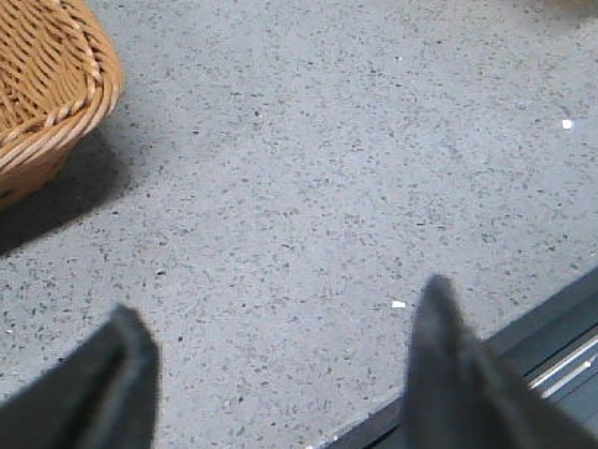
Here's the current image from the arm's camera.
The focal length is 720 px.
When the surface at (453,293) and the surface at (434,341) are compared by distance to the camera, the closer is the surface at (434,341).
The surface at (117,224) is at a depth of 12.7 in.
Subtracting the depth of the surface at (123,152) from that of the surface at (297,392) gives -2.8 in.
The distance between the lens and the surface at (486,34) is 15.7 in.
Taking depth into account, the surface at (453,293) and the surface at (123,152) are 6.7 in apart.
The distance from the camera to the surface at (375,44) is 15.5 in.
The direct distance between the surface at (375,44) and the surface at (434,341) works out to 12.0 in.
